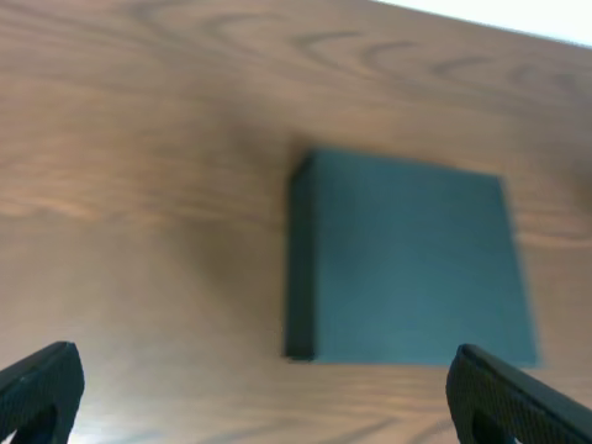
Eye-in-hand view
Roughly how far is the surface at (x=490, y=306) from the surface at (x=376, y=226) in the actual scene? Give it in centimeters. About 12.0 cm.
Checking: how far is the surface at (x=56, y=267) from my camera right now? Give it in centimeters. About 33.4 cm.
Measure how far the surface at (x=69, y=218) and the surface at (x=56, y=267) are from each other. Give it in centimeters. About 4.5 cm.
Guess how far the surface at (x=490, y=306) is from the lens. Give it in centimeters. About 35.7 cm.
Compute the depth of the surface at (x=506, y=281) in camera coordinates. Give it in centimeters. About 37.1 cm.
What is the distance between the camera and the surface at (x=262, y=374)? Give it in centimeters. About 36.2 cm.
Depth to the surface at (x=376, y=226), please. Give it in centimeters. About 34.7 cm.
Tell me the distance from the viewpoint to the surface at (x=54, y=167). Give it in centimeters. About 35.9 cm.
